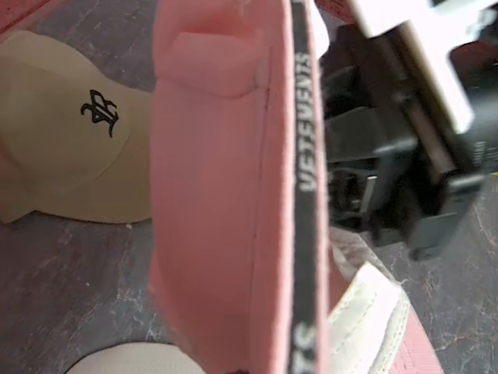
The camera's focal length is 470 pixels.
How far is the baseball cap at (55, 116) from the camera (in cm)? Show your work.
True size ≈ 16.7 cm
Edges: (55, 40), (55, 214)
Size in the image = 214 - 40 = 174 px
Depth = focal length × true size / size in the image = 470 × 16.7 / 174 = 45.1 cm
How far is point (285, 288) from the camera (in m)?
0.064
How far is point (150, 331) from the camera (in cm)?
43.5
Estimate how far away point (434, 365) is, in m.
0.182
